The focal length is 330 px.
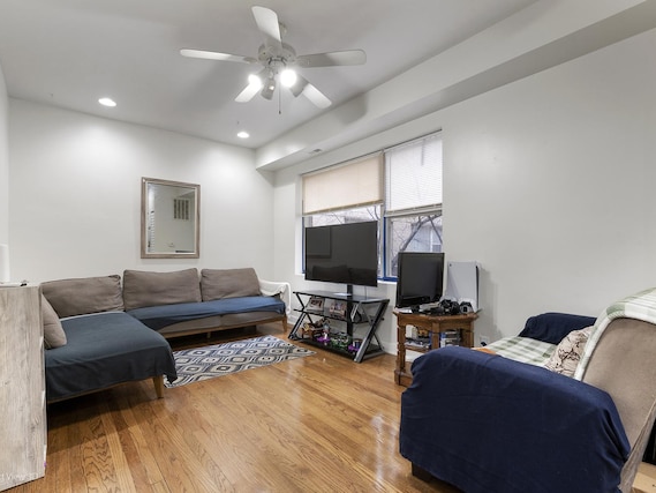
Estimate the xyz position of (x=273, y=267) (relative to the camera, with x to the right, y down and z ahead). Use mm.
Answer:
(-903, 345, 5489)

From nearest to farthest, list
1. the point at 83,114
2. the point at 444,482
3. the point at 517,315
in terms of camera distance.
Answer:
the point at 444,482 < the point at 517,315 < the point at 83,114

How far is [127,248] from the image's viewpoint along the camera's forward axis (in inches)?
166

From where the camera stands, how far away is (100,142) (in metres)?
4.03

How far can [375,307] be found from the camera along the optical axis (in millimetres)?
3806

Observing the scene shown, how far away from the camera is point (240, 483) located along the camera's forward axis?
64.3 inches

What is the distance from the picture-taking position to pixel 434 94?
2.81m

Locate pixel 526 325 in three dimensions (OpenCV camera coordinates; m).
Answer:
(1.49, 0.59, 2.47)

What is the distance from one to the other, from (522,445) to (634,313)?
0.62 m

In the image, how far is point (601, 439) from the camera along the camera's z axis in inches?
42.0

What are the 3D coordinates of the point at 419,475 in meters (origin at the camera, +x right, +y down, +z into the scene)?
(0.46, 1.15, 1.65)

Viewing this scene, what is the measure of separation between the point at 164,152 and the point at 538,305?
4.65m

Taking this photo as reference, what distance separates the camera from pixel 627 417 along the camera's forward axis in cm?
110

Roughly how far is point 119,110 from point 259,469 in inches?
158

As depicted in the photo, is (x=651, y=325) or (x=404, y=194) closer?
(x=651, y=325)

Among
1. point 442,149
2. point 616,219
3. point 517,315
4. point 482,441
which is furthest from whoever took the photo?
point 442,149

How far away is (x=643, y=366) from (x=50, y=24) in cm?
389

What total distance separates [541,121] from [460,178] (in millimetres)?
729

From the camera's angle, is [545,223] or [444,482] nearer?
[444,482]

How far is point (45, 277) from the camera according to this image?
369 centimetres

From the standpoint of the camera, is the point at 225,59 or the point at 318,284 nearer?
the point at 225,59

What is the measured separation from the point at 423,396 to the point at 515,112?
2.35 metres

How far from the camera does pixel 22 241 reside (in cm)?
358
